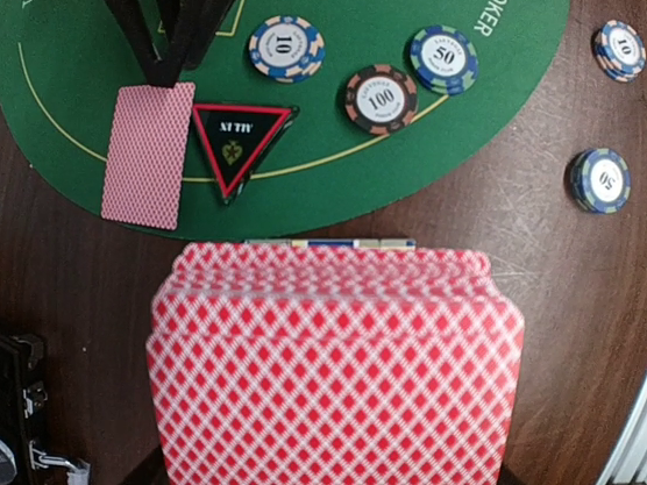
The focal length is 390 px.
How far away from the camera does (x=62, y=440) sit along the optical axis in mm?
254

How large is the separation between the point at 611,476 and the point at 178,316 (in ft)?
1.159

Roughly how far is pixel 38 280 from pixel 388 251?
0.285 meters

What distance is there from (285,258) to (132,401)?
243 mm

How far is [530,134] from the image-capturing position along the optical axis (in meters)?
0.210

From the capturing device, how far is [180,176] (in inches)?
8.50

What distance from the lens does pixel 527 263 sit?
216 millimetres

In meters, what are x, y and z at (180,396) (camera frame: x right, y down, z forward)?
(-0.024, 0.026, 0.061)

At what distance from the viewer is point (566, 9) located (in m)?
0.198

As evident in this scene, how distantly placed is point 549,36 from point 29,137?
0.375m

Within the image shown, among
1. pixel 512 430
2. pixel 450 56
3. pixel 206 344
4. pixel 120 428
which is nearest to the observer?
pixel 206 344

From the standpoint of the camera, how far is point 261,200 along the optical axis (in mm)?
223

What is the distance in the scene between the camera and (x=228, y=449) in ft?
0.199

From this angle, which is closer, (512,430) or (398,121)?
(398,121)

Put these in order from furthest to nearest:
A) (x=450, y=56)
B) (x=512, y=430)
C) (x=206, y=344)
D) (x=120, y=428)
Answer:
(x=120, y=428) → (x=512, y=430) → (x=450, y=56) → (x=206, y=344)

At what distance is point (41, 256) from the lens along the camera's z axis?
0.241 meters

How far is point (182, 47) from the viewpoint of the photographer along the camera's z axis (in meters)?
0.165

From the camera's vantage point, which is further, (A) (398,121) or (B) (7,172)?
(B) (7,172)

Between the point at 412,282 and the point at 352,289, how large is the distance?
11mm

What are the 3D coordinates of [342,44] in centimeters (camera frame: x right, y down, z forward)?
(1.2, -11.7, 21.2)

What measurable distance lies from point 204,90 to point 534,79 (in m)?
0.204

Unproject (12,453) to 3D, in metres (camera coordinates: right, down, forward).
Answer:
(-0.294, 0.199, 0.251)

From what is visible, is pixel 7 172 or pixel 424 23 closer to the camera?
pixel 424 23
